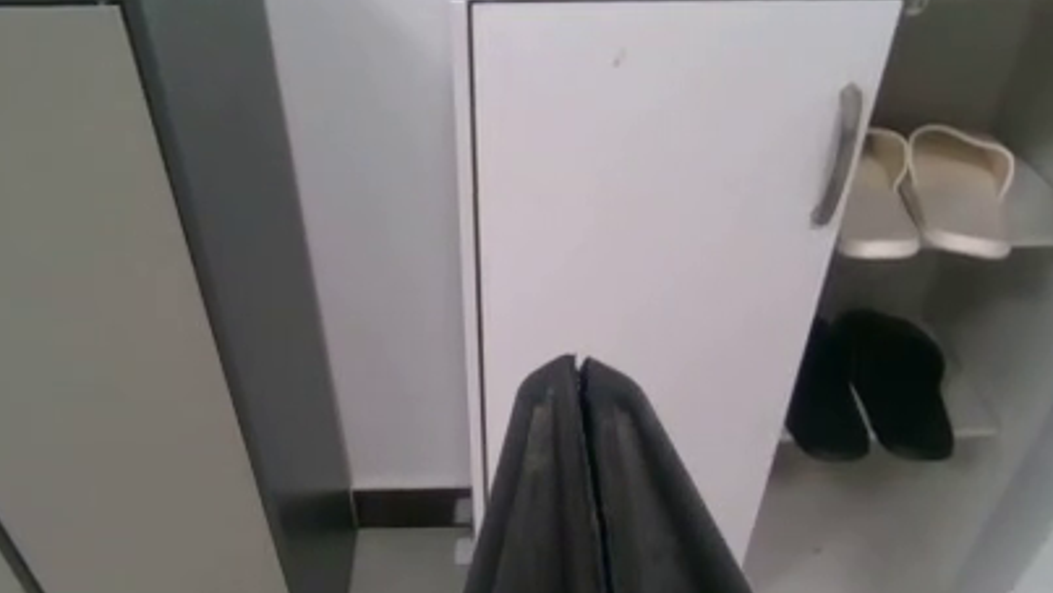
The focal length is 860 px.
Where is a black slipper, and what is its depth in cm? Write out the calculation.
Position in the image: (897, 364)
Endpoints: (858, 397), (943, 372)
Apparent size = sqrt((943 - 858)**2 + (397 - 372)**2) = 89 px
Actual size ~ 8.3 cm
Distance from the camera = focal length * actual size / apparent size = 860 * 8.3 / 89 = 80.2 cm
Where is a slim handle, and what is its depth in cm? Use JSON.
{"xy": [853, 90], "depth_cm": 49.9}
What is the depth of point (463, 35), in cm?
47.2
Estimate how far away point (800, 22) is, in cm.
47.7
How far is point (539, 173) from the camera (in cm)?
53.3
